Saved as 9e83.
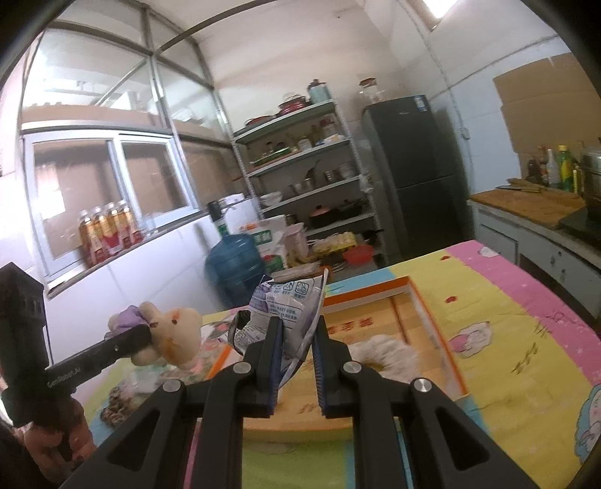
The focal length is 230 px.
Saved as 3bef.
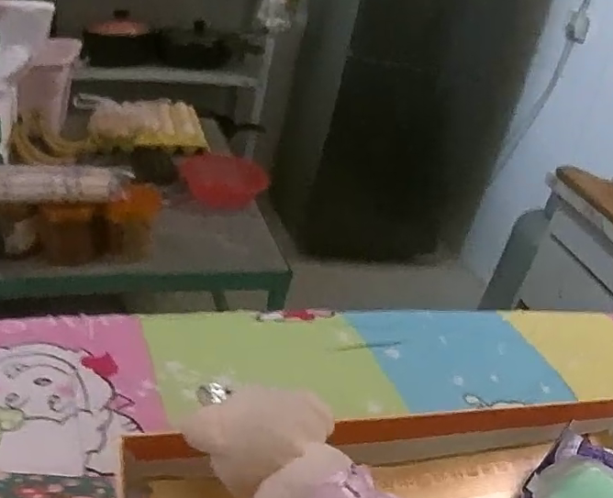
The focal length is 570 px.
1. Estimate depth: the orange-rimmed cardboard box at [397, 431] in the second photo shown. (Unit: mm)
241
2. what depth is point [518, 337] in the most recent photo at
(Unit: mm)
385
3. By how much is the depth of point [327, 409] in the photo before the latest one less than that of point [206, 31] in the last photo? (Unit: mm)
1778
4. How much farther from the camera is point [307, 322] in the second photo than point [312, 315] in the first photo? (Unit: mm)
235
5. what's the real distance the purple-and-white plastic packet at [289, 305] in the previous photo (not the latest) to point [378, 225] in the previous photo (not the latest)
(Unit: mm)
1976
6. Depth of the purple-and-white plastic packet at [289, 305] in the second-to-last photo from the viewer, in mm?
121
